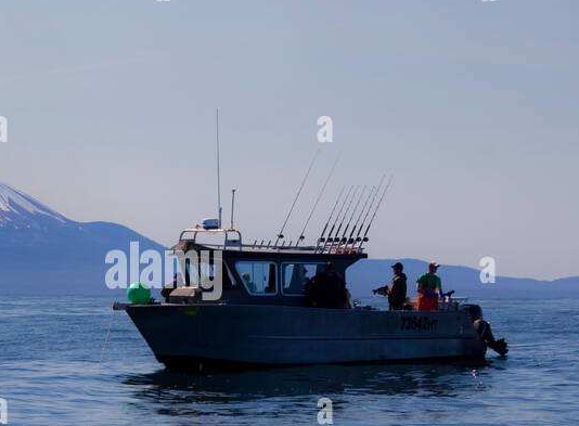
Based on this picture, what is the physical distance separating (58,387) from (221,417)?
1066cm

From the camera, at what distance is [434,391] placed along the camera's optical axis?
3552cm

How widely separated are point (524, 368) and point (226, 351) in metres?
15.7

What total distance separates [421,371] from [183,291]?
9449 mm

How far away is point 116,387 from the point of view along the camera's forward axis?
123ft

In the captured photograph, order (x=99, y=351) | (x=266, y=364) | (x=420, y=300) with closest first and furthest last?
(x=266, y=364) → (x=420, y=300) → (x=99, y=351)

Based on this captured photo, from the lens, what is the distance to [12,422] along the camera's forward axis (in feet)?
91.4

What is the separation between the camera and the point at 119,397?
113ft

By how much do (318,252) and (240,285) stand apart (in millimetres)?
3157

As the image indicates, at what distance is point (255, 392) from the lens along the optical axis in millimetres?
33953

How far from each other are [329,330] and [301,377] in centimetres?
214

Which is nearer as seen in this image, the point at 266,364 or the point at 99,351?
the point at 266,364

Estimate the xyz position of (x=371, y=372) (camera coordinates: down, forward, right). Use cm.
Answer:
(515, 3918, 264)

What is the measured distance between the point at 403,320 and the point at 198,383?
7924 millimetres

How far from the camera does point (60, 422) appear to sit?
28.0m

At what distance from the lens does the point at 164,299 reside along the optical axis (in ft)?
121

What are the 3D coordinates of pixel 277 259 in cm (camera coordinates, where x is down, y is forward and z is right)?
(143, 3715, -39)

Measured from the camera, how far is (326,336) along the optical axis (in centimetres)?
3782

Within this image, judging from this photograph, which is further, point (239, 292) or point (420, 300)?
point (420, 300)

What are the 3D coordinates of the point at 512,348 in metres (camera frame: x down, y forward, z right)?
(6.78, 61.08, 11.03)

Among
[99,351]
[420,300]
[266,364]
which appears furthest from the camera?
[99,351]

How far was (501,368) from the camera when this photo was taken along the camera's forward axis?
152 ft
